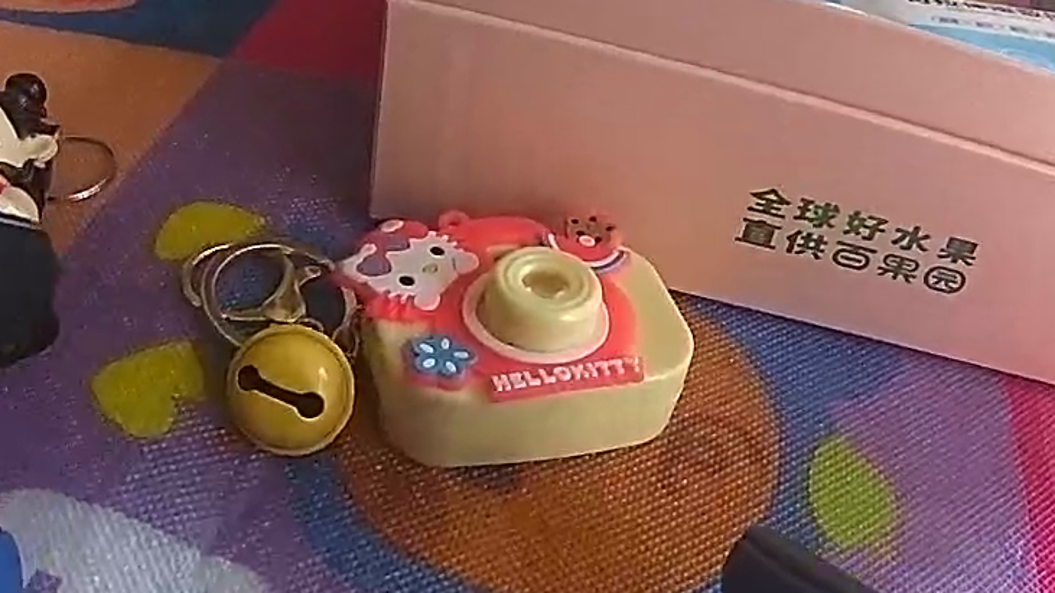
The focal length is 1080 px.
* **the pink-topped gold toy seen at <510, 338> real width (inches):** 2.2
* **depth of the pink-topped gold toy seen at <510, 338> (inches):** 6.8
